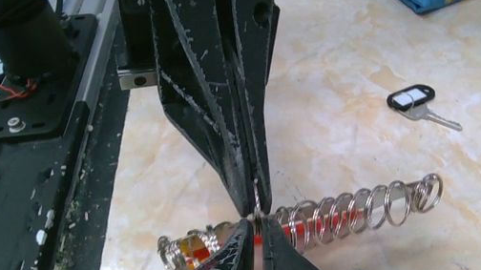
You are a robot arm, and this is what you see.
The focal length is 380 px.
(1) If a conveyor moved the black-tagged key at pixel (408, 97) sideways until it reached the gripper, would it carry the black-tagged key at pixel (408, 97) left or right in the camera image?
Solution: left
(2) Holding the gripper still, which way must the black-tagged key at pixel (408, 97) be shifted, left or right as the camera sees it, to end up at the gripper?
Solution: left
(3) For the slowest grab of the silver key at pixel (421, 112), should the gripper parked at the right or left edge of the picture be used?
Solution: left
